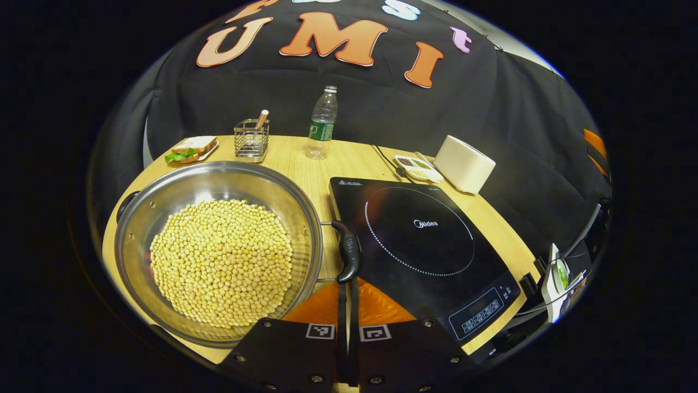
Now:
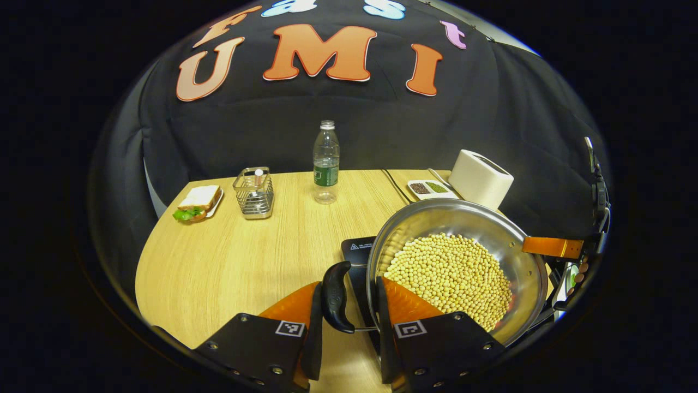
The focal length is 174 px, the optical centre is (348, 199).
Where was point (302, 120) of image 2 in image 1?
[304, 92]
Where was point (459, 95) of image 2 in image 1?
[453, 90]
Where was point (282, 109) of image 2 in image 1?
[289, 80]
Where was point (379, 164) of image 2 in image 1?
[369, 141]
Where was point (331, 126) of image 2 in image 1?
[334, 90]
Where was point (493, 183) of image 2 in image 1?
[475, 165]
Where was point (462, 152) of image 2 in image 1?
[449, 137]
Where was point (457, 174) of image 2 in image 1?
[441, 157]
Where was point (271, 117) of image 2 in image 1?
[277, 85]
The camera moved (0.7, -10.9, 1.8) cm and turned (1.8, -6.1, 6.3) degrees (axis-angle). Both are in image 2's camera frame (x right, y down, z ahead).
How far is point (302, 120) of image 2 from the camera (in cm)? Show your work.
In image 1: (304, 92)
Lens distortion: too large to triangulate
Depth by eye ≈ 54.8 cm
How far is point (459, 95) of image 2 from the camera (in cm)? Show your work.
In image 1: (453, 90)
Lens distortion: too large to triangulate
Depth by eye ≈ 50.5 cm
